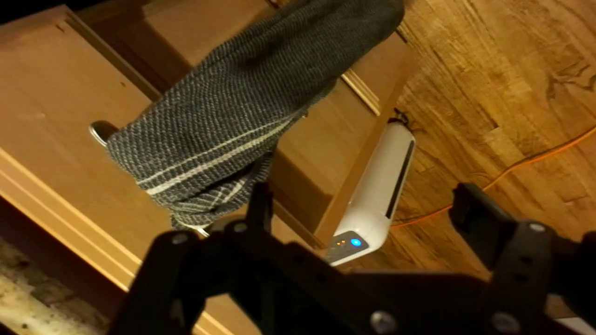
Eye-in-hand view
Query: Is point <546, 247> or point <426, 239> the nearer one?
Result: Point <546, 247>.
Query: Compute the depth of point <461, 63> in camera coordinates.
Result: 88.4 cm.
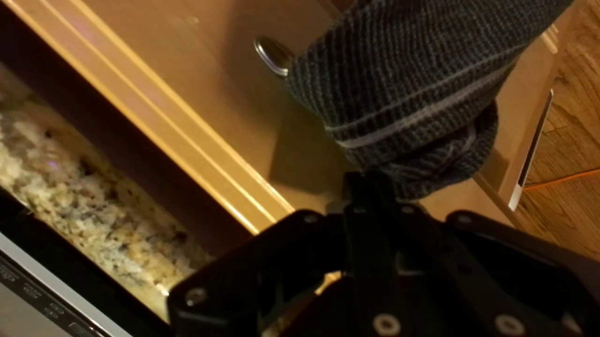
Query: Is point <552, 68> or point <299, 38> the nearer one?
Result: Point <299, 38>.
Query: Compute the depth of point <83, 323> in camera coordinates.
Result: 29.2 cm.
